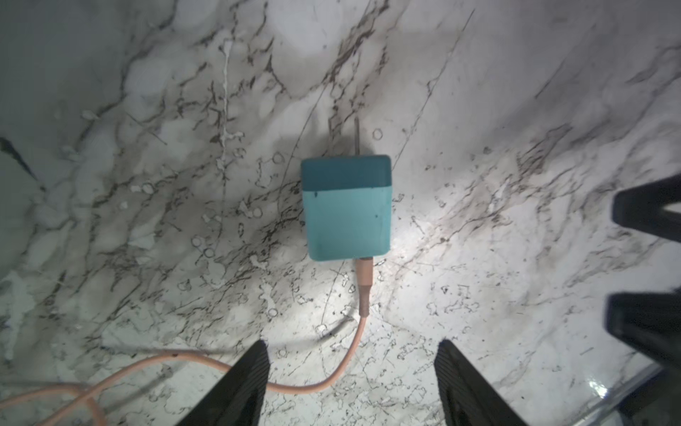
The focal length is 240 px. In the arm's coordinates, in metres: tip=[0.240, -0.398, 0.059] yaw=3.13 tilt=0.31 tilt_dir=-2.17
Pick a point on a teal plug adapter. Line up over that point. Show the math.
Teal plug adapter: at (346, 210)
Going straight down, the gripper lands at: (335, 294)
Offset right in the picture ≈ 0.002 m
Offset up in the picture ≈ 0.051 m
Picture right, in the arm's axes = (cos(yaw), sin(yaw)) = (cos(3.13), sin(3.13)) = (-1.000, 0.012)
Picture up, in the arm's axes = (-sin(yaw), cos(yaw)) = (-0.012, -1.000)
Move = offset right * picture right + offset up * picture up = 0.002 * (-1.000, 0.012) + 0.051 * (-0.012, -1.000) = (-0.003, -0.051) m
Goal = tip + move = (0.240, -0.398) + (-0.003, -0.051) = (0.237, -0.449) m
Length of the move = sqrt((-0.003)^2 + (-0.051)^2) = 0.051 m
Lined up to begin with (within 0.02 m)? 0.051 >= 0.02, so no
